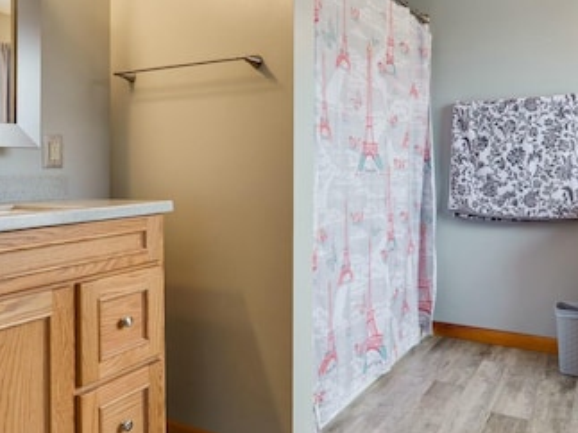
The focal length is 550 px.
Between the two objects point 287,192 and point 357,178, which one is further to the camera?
point 357,178

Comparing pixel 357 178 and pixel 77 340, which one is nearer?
pixel 77 340

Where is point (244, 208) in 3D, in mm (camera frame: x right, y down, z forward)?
(-145, -34, 1876)

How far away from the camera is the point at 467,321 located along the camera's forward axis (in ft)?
10.5

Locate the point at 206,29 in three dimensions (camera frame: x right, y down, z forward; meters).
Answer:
(-0.28, -0.66, 1.89)

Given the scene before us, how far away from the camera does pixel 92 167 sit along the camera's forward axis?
2.15 metres

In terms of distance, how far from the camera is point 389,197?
2678 mm

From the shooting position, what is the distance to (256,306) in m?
1.89

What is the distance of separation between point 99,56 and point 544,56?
2.29 meters

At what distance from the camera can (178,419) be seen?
6.93ft

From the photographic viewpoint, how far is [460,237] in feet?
10.4

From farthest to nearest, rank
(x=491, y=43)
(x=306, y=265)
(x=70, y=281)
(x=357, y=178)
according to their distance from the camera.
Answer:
(x=491, y=43) > (x=357, y=178) > (x=306, y=265) > (x=70, y=281)

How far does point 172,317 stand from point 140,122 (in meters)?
0.73

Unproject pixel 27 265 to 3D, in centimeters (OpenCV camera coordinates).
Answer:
(-63, 11, 142)

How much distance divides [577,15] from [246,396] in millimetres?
2538

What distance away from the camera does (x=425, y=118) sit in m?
3.03

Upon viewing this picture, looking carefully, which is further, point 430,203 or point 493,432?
point 430,203

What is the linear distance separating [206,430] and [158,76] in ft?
4.20

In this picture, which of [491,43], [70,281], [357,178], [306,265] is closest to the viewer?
[70,281]

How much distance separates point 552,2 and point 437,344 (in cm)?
203

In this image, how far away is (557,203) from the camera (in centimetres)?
283

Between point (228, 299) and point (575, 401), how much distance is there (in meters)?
1.62

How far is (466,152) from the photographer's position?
10.0 ft
